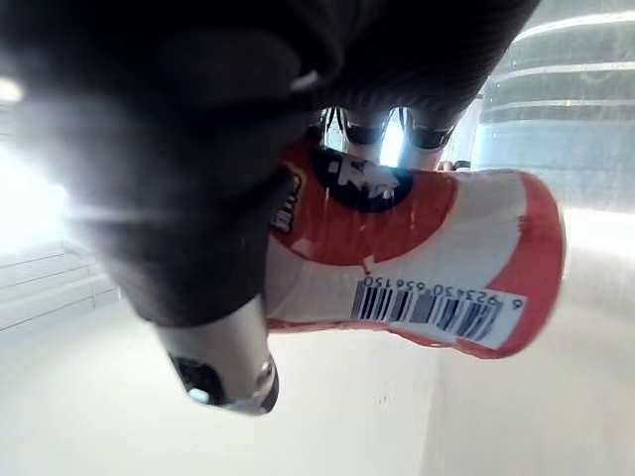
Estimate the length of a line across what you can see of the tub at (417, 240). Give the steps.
True span ~ 5.4 cm
Edges: (405, 338), (427, 171)
Span in pixels = sqrt((427 - 405)**2 + (338 - 171)**2) = 168 px
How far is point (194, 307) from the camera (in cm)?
6.6
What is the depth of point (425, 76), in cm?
7.0
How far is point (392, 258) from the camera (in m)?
0.09
